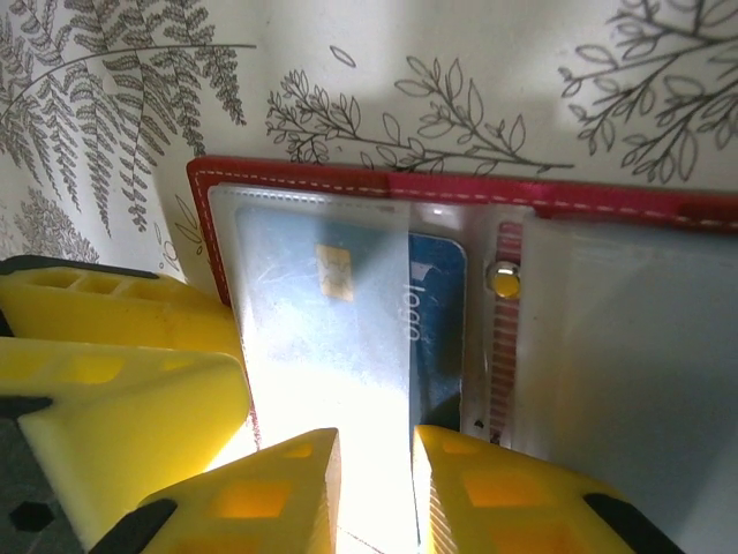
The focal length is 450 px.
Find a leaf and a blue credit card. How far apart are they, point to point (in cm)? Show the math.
Leaf: at (593, 52), depth ≈ 5.7 cm
Blue credit card: at (434, 299), depth ≈ 8.0 cm
Gap in the image plane ≈ 3.7 cm
Depth gap = 8.0 - 5.7 = 2.3 cm
Straight-line distance = √(gap in the image plane² + depth gap²) = √(3.7² + 2.3²) = 4.4 cm
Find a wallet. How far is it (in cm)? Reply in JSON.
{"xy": [549, 320], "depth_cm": 6.9}
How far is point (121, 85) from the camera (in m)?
0.12
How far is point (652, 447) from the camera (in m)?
0.07
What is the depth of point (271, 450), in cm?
7.9
